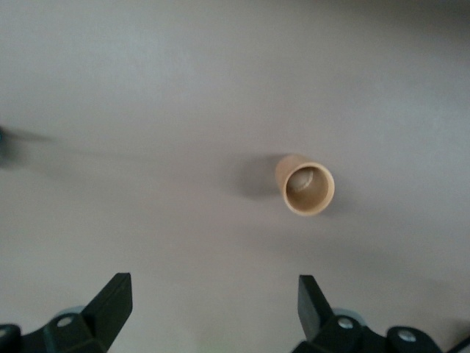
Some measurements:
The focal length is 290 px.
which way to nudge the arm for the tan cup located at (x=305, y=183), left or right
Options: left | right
right
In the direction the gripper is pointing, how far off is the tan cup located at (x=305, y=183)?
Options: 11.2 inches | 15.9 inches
15.9 inches
